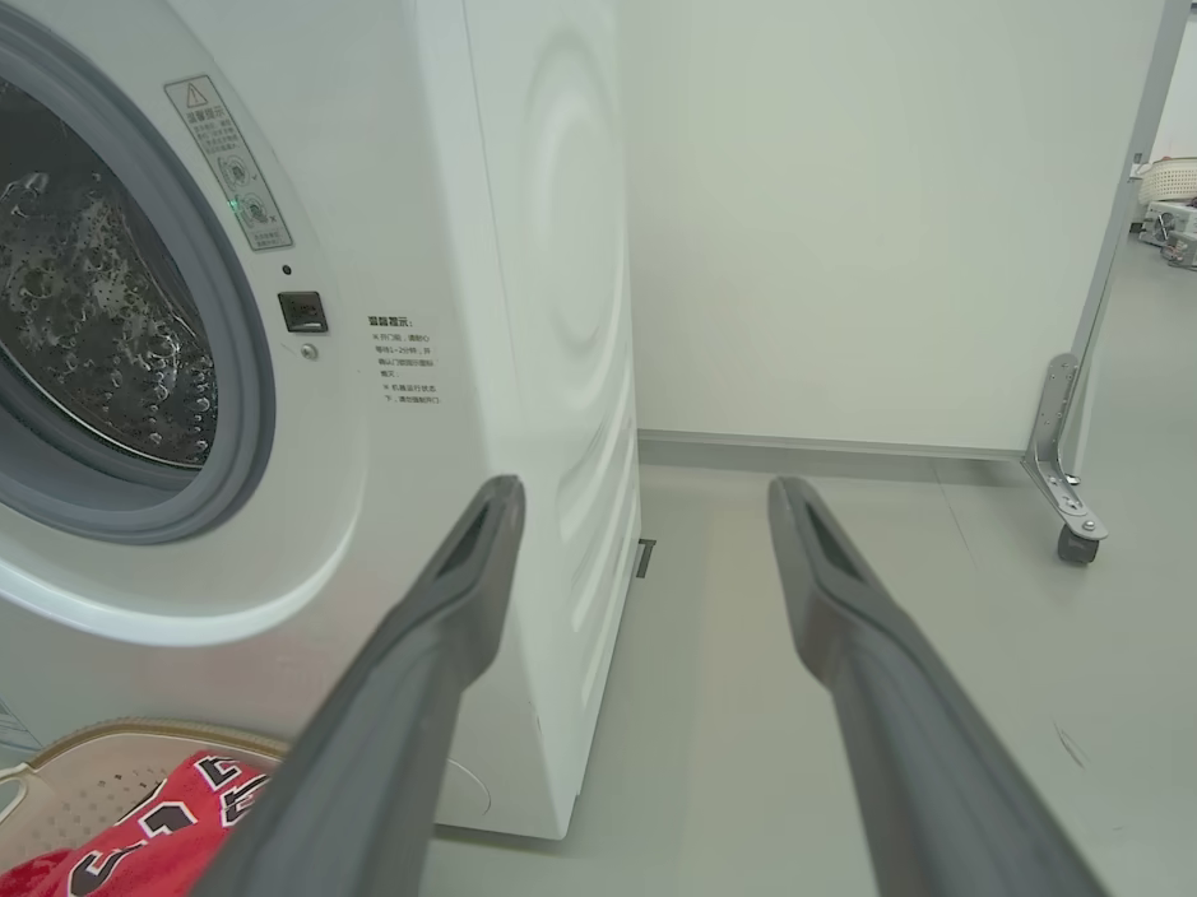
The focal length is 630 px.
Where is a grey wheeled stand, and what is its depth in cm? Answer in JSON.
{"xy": [1084, 531], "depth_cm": 78.6}
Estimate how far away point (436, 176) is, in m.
0.27
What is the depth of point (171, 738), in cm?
48.9
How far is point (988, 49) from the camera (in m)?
0.69
